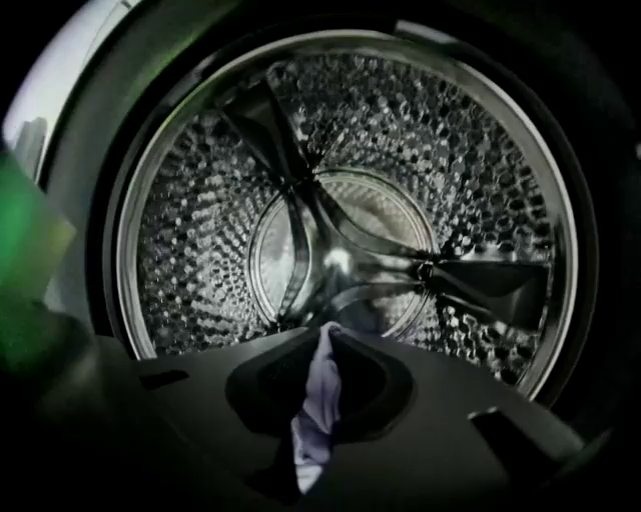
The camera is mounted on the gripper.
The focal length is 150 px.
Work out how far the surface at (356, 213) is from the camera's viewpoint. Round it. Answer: Around 37 cm.
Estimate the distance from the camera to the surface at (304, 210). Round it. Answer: Around 40 cm.
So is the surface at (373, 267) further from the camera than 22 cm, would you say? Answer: Yes.
